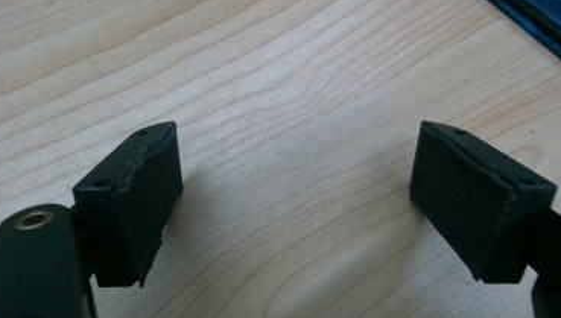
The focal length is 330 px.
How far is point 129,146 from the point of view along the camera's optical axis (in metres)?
0.076

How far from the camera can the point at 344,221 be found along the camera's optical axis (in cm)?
9.9

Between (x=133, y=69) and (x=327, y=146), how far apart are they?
0.252 ft

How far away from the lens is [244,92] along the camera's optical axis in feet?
0.385

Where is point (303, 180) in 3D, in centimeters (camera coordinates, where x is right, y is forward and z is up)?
(0.7, 10.4, -0.7)

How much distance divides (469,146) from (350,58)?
0.212ft

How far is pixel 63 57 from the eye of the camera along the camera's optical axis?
0.122 m

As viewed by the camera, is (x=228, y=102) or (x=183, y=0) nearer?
(x=228, y=102)

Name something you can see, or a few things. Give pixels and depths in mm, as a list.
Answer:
- book (537, 15): 128 mm

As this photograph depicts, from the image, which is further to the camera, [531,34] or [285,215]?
[531,34]

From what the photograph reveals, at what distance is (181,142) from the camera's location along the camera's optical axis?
10.8cm

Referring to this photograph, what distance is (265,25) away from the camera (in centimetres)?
13.1

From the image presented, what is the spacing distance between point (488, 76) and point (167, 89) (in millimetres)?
118

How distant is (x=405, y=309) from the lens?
9.0 centimetres

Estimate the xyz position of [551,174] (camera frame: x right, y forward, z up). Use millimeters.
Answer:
(87, 107, -5)

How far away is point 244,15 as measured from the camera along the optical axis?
13.3cm

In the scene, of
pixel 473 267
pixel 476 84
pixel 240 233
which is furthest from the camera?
pixel 476 84

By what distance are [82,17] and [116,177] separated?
10.2 cm
